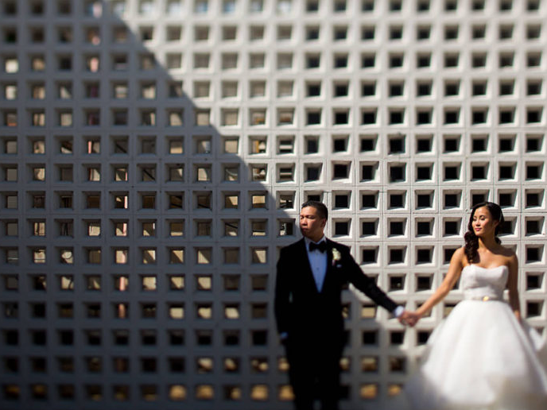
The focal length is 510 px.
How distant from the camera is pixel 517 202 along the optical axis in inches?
186

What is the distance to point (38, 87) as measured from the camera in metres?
4.82

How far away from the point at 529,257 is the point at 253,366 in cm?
282

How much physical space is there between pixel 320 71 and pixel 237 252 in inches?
73.6

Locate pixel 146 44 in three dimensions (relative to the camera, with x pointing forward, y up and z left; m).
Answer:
(4.76, 1.52, 1.20)

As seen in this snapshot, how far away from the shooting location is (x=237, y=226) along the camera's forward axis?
15.6 ft

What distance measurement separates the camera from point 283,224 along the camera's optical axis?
188 inches

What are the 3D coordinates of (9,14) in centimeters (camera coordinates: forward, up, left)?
(488, 186, 258)

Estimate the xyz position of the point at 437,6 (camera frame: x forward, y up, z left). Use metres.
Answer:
(4.77, 1.86, -1.54)

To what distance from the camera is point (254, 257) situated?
15.6ft

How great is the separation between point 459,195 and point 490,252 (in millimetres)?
846

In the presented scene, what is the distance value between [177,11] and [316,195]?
7.15 ft

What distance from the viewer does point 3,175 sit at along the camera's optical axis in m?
4.77

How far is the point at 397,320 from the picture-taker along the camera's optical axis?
469cm

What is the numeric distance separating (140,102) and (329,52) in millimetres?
1836

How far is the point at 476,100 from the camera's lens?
4.75m

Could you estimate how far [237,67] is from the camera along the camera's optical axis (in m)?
4.77

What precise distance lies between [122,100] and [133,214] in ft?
3.57
